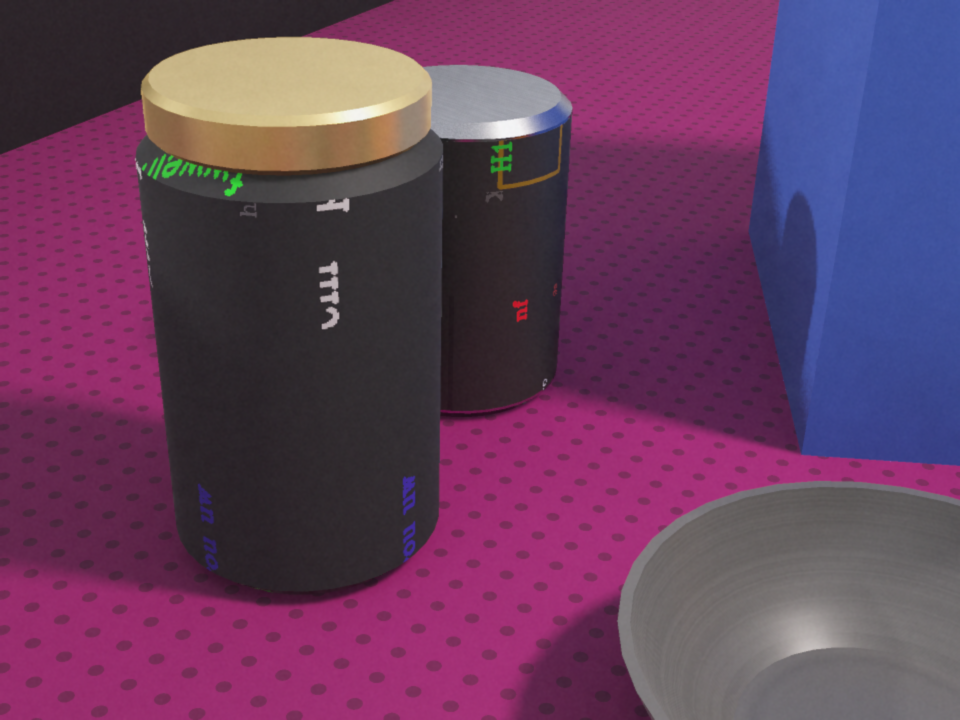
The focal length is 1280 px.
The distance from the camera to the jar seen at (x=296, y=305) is 32.2 centimeters.
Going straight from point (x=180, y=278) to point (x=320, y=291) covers 3.7 centimeters.
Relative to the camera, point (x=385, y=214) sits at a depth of 32.1 centimeters.
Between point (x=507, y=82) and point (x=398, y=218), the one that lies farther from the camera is point (x=507, y=82).
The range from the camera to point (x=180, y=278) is 32.8 centimeters.
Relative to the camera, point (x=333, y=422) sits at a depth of 34.1 centimeters.
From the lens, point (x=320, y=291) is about 32.2 centimeters away.
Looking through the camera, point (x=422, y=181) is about 32.9 centimeters away.
